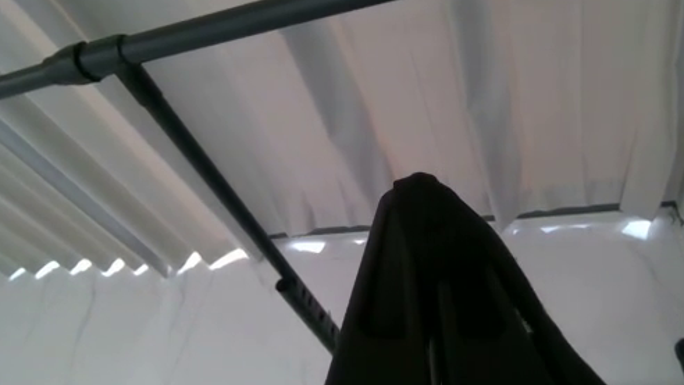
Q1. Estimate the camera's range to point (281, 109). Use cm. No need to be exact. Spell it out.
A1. one hundred thirty-four centimetres

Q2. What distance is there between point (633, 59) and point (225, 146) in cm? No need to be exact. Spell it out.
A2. one hundred eighteen centimetres

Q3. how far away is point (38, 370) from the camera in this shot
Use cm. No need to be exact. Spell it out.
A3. one hundred seventy-seven centimetres

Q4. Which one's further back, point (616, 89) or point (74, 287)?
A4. point (74, 287)

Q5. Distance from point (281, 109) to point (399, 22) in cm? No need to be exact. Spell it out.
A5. forty-three centimetres

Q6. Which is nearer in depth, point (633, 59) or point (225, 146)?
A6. point (633, 59)

